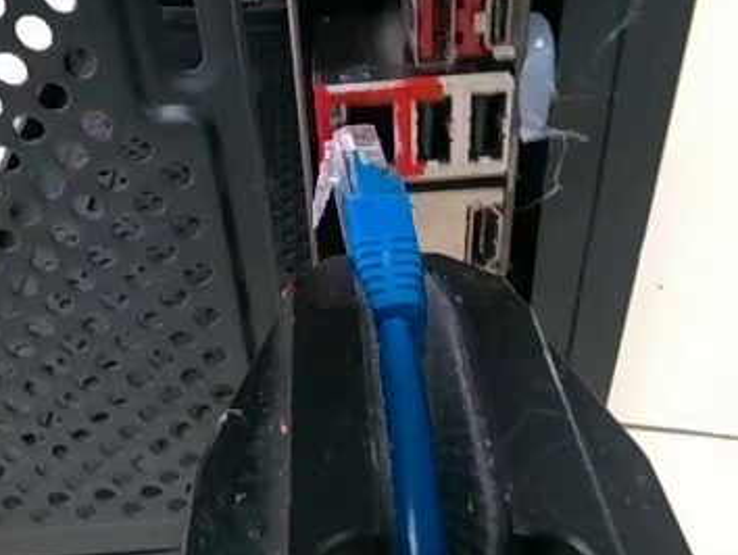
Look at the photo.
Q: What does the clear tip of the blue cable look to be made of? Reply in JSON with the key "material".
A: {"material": "transparent plastic"}
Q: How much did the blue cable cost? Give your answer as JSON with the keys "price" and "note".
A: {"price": null, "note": "I can't tell the price of the cable from a photo."}
Q: Measure how far the port at (367, 117) and the spot at pixel (38, 21) are from each other. I need it in mm. Spell it out.
A: fifty-five millimetres
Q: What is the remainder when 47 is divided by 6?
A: The remainder is 5.
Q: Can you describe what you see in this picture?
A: A black gripper holds a blue network cable with a clear plastic plug in front of a panel of ports, one of them outlined in red, beside a dark perforated panel.
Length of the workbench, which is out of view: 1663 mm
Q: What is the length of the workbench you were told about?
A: 1663 mm
Q: Estimate the camera's range to the port at (367, 117). I need it in mm. Spell it out.
A: one hundred thirty-nine millimetres
